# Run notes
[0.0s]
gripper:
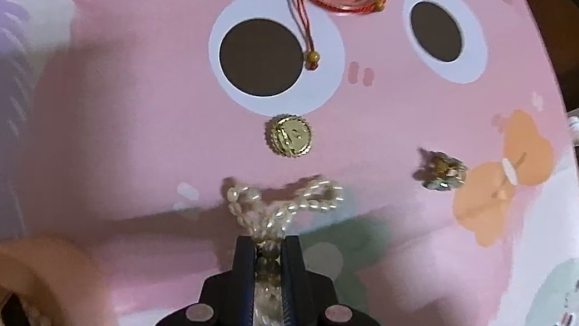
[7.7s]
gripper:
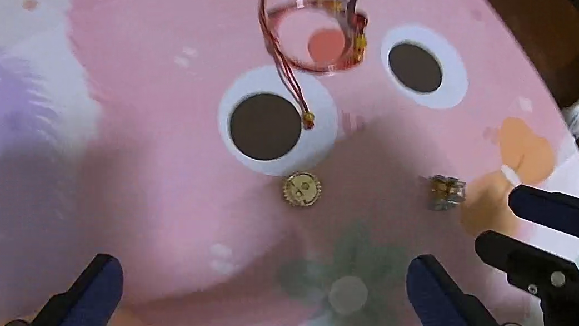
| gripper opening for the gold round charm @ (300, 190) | 21 millimetres |
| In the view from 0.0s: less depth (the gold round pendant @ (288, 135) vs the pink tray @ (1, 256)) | the pink tray |
